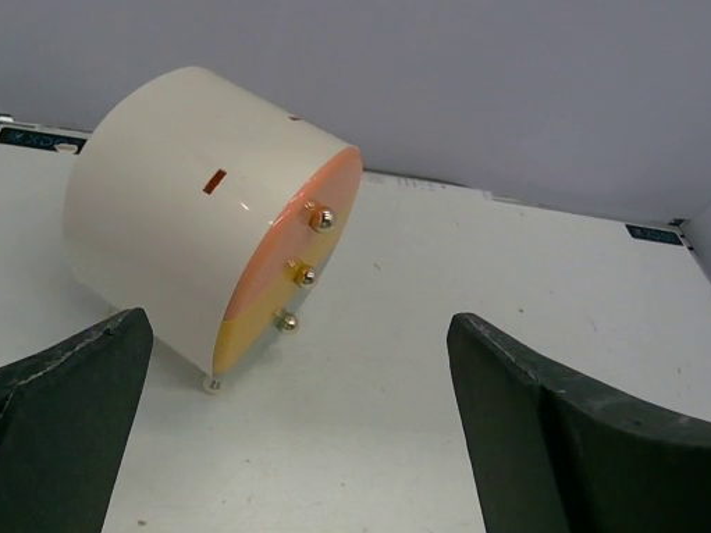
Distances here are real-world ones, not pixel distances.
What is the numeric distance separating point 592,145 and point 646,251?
0.667 feet

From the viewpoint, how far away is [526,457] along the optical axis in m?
0.097

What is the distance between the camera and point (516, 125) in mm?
837

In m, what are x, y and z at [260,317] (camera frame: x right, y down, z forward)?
(-0.081, 0.044, 0.464)

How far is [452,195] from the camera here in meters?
0.872

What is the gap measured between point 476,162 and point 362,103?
0.221 metres

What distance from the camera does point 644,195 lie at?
3.225 feet

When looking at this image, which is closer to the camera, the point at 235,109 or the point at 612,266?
the point at 235,109

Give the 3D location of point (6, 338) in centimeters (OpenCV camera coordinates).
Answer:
(-34.4, 7.1, 51.1)

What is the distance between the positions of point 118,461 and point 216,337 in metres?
0.289

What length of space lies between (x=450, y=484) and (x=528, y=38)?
56.1cm

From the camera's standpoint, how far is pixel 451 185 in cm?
89.0

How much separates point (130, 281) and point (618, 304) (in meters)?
0.692

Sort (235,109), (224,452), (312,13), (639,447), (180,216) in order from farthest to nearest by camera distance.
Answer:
(312,13) > (224,452) > (235,109) > (180,216) > (639,447)

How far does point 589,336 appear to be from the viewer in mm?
763

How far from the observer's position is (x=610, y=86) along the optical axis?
80.1 centimetres

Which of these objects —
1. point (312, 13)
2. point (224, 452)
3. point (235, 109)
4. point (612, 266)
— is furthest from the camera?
point (612, 266)

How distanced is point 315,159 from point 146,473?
1.036ft

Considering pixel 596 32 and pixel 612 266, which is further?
pixel 612 266

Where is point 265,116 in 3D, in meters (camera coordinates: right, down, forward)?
(-0.076, -0.126, 0.453)

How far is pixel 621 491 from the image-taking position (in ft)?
0.222

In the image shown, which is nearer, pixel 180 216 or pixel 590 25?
pixel 180 216

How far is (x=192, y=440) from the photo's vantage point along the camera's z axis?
1.668 feet
